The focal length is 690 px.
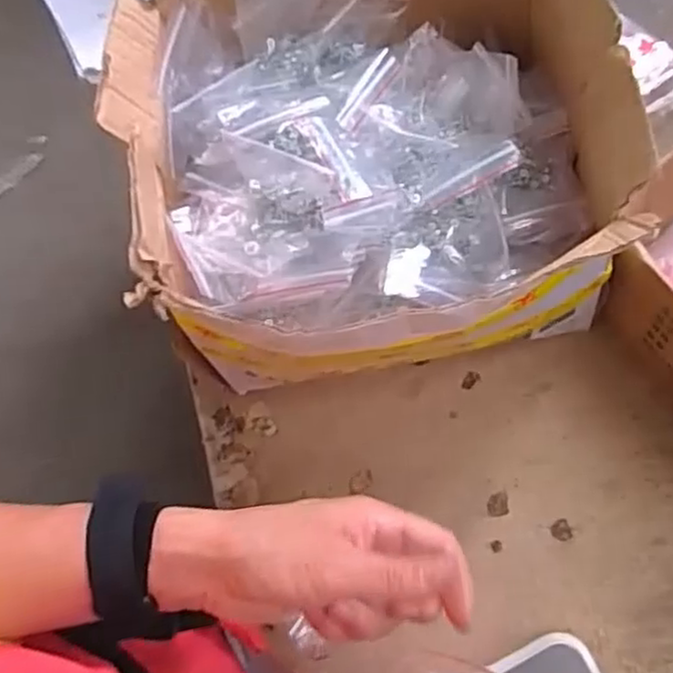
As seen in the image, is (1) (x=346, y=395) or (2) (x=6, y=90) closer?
(1) (x=346, y=395)

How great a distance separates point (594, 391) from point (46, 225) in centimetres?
168.3

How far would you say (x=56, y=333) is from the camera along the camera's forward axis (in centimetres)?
184.6

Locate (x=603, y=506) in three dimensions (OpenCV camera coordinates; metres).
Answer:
(0.219, 0.139, 0.529)

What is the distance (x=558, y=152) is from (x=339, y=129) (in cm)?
19.1

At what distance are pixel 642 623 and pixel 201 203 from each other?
458 mm

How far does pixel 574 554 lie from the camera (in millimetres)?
519

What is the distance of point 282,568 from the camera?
1.110 ft

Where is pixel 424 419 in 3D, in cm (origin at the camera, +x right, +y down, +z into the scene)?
(8.0, 7.2, 58.5)

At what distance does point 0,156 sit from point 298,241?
1716 millimetres

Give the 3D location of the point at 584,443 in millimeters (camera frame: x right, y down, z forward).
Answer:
(211, 91, 549)

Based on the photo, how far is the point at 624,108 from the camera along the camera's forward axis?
0.40 meters

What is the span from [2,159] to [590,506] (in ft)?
6.09

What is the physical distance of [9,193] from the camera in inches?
76.30

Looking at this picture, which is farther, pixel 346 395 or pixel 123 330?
pixel 123 330

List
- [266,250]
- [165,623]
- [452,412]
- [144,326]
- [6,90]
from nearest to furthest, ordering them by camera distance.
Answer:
[165,623] → [266,250] → [452,412] → [144,326] → [6,90]

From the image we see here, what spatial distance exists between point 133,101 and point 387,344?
0.785 ft

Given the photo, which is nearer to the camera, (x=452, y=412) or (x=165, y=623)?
(x=165, y=623)

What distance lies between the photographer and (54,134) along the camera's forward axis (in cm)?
192.7

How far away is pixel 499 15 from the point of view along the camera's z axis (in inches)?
21.62

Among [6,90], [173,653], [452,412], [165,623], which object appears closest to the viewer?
[165,623]

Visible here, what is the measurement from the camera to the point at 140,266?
0.41 m

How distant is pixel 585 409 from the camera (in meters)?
0.56
